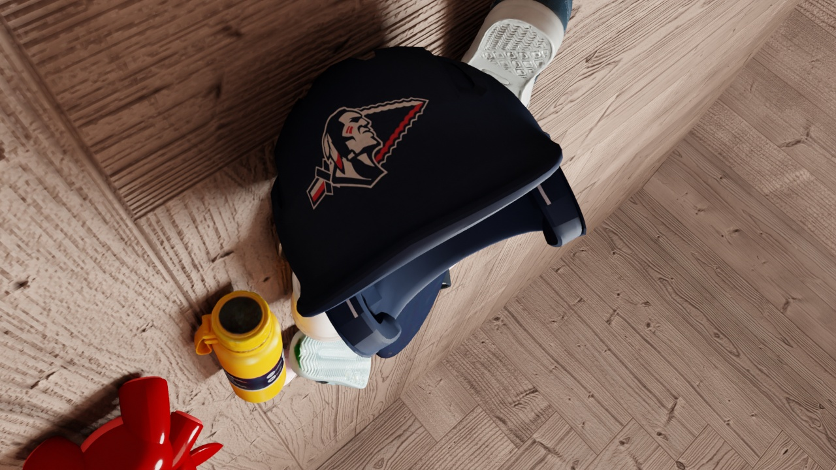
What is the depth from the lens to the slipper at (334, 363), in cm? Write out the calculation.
Opposite edges: (289, 353), (370, 369)
Actual size across the line of sight ≈ 13.7 cm
Size in the image = √((370 - 289)² + (369 - 353)²) = 83 px
Focal length ≈ 600 px
Distance = focal length × actual size / size in the image = 600 × 13.7 / 83 = 99.0 cm
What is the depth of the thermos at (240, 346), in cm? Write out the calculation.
Opposite edges: (203, 315), (278, 393)
Actual size across the line of sight ≈ 13.0 cm
Size in the image = √((278 - 203)² + (393 - 315)²) = 108 px
Distance = focal length × actual size / size in the image = 600 × 13.0 / 108 = 72.2 cm
